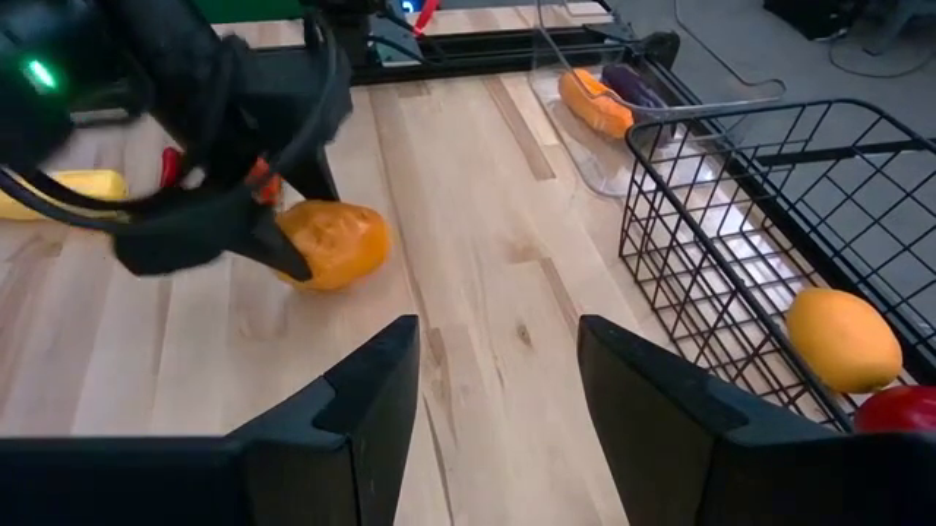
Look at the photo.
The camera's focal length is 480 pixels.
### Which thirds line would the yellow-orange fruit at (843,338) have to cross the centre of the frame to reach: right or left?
left

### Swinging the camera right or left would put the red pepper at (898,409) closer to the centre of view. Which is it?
right

